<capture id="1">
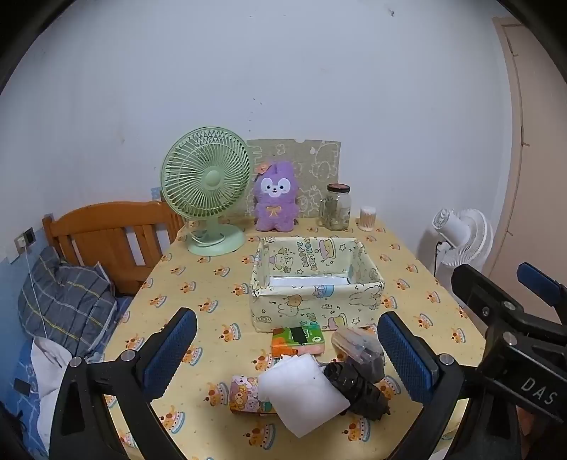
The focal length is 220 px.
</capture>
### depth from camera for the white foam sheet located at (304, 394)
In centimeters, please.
19.6cm

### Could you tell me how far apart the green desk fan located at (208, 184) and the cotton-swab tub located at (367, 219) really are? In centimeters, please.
49.9cm

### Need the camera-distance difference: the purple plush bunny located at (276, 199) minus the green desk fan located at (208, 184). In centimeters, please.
21.7cm

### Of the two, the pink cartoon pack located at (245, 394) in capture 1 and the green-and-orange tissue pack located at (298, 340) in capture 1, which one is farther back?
the green-and-orange tissue pack

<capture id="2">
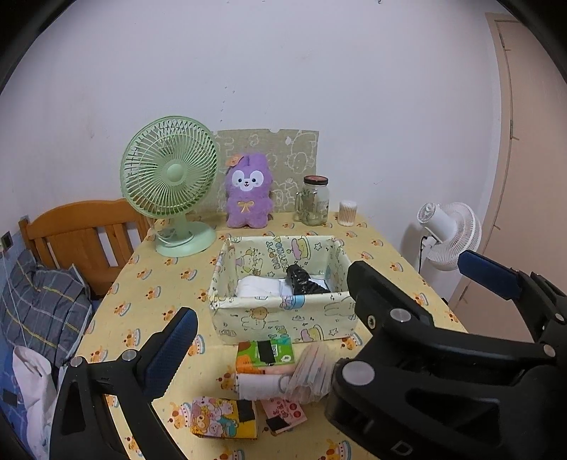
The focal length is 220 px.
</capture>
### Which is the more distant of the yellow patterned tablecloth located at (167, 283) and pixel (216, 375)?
the yellow patterned tablecloth located at (167, 283)

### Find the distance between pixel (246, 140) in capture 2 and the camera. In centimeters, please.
60.0cm

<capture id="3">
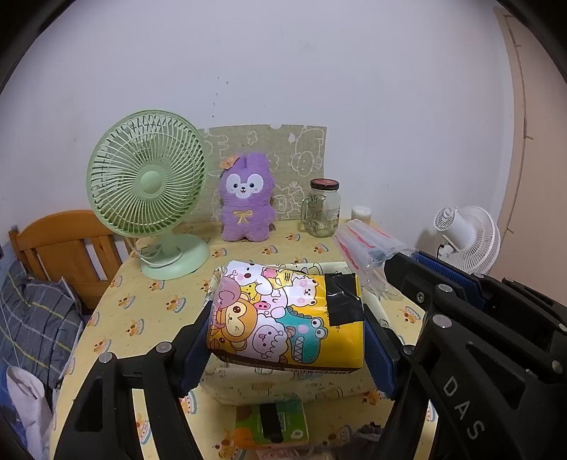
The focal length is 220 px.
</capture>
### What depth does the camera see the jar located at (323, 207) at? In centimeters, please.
52.1cm

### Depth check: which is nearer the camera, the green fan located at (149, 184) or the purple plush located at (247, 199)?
the green fan

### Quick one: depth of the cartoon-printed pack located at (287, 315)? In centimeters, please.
9.6cm

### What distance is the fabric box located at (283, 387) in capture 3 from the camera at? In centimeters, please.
16.9cm

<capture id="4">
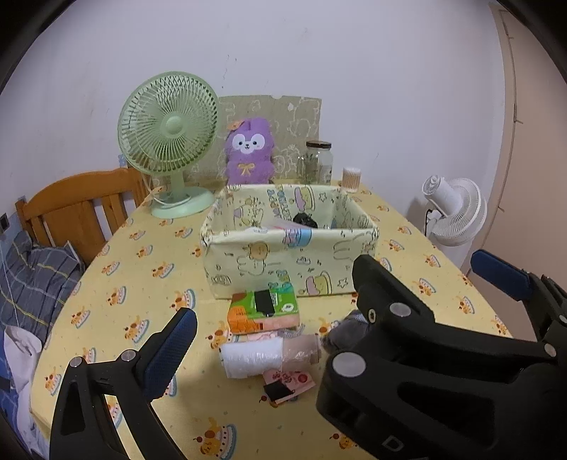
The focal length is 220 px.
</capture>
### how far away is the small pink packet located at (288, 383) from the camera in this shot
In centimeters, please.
17.0cm

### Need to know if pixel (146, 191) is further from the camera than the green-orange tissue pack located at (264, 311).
yes

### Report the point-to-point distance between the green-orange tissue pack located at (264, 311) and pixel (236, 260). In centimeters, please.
6.0cm

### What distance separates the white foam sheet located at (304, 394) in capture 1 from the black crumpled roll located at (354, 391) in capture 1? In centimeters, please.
5.9cm

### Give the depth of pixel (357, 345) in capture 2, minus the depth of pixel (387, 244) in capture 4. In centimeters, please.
-9.1cm

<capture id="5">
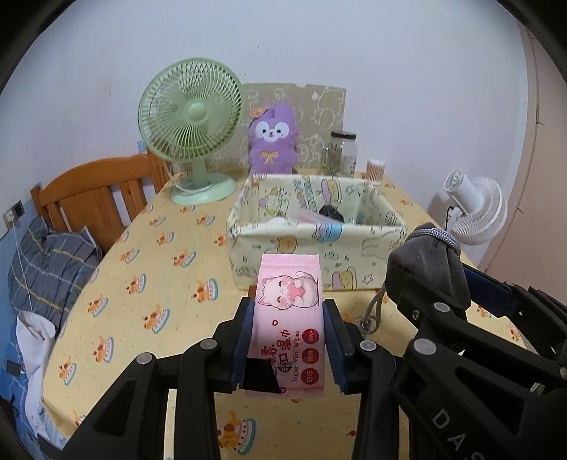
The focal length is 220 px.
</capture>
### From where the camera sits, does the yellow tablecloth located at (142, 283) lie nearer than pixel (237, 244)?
no

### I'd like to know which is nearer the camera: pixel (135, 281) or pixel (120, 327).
pixel (120, 327)

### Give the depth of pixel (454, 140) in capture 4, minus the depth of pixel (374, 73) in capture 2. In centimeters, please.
14.3cm

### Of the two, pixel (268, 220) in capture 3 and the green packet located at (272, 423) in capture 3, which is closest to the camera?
the green packet located at (272, 423) in capture 3

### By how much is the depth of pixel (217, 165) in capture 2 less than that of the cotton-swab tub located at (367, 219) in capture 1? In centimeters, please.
23.4cm

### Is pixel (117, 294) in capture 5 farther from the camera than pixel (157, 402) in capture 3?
yes

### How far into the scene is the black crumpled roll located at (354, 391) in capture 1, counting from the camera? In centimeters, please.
20.2cm

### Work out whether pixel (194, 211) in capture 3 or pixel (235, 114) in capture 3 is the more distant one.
pixel (194, 211) in capture 3

